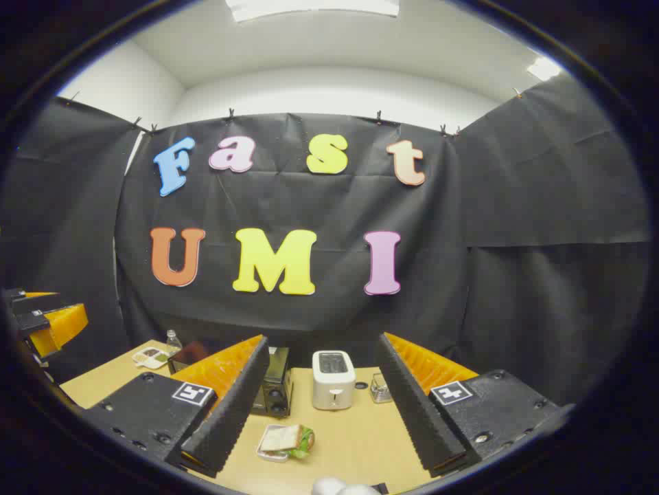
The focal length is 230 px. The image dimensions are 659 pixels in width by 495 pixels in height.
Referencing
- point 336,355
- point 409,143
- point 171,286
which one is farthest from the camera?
point 409,143

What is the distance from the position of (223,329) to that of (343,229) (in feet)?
2.335

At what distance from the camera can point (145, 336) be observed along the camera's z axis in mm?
683

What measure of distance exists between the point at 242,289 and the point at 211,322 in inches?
9.04

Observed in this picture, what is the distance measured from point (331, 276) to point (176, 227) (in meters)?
0.766

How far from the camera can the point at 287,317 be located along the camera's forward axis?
0.843 metres

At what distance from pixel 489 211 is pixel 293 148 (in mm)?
976

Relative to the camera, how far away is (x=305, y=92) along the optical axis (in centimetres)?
105.6

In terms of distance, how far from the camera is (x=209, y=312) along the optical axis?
824 mm

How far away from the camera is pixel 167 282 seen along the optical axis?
0.810 m

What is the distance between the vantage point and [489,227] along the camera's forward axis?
802 millimetres

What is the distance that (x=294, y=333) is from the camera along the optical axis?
0.831m

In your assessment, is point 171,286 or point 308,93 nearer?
point 171,286

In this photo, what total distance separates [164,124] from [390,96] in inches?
57.18

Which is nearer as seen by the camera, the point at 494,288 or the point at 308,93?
the point at 494,288

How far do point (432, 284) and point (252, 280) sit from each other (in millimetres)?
781

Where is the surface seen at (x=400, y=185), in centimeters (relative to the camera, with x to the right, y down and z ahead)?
(33.7, -33.1, 96.8)

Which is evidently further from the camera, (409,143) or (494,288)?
(409,143)

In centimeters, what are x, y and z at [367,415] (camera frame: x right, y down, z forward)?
(12.2, 54.4, 45.1)

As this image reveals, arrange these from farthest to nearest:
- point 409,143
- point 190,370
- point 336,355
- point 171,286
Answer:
point 409,143 > point 171,286 > point 336,355 > point 190,370

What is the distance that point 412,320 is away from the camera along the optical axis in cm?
87.9

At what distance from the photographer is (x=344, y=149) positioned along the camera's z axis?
97.2cm

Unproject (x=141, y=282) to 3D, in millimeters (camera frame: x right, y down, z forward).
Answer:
(-870, 183, 740)
